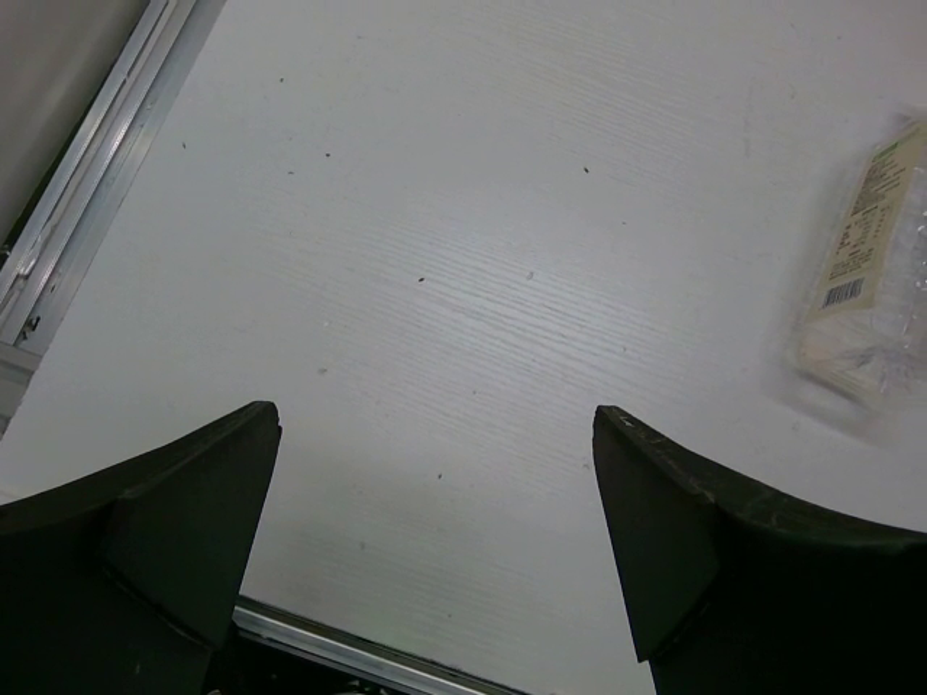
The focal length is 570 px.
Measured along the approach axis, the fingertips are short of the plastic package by 14cm.
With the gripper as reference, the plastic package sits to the right.
